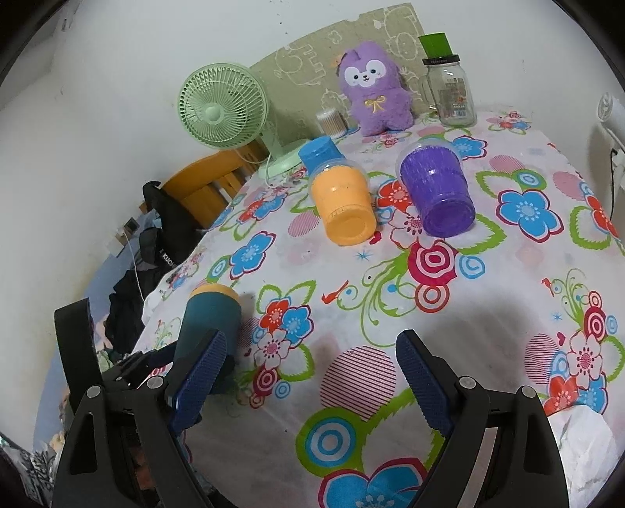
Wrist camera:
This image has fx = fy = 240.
Need the farther of the blue cup @ (320, 152) and the green fan @ (223, 106) from the camera.
1: the blue cup 2: the green fan
-> 2
Of the purple cup @ (438, 192) and the orange cup @ (344, 207), is the latter farther from the camera?
1: Yes 2: No
-> 1
Quick check: how far is the blue cup @ (320, 152) from the purple plush @ (375, 90)?
1: 513 mm 2: 239 mm 3: 1103 mm
-> 2
Between the purple plush @ (375, 90) and the flowered cloth @ (352, 313), which is at greater depth?
1: the purple plush 2: the flowered cloth
-> 1
Report the depth value at point (173, 138).
1: 729 mm 2: 365 mm 3: 183 mm
-> 1
Would you say point (465, 209) is behind point (352, 129), depth-wise, from the camera's view?
1: No 2: Yes
-> 1
